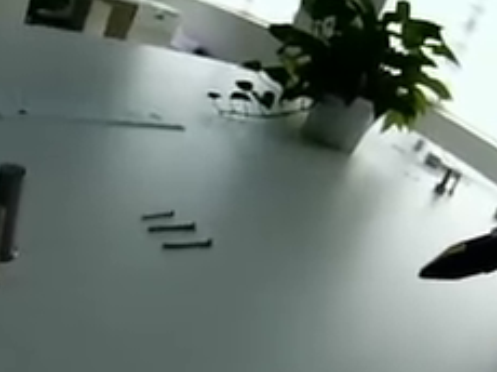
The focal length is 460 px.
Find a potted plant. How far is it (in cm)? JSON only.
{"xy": [366, 63], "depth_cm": 86.9}
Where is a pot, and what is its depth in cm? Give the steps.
Location: (336, 124)
Opposite edges: (310, 111), (366, 130)
Size in the image = √((366 - 310)² + (130 - 111)²) = 59 px
Real size ≈ 12.6 cm
Distance = focal length · real size / size in the image = 460 · 12.6 / 59 = 98.2 cm
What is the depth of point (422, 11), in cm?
236.0
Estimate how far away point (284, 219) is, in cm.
52.7
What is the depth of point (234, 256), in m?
0.414
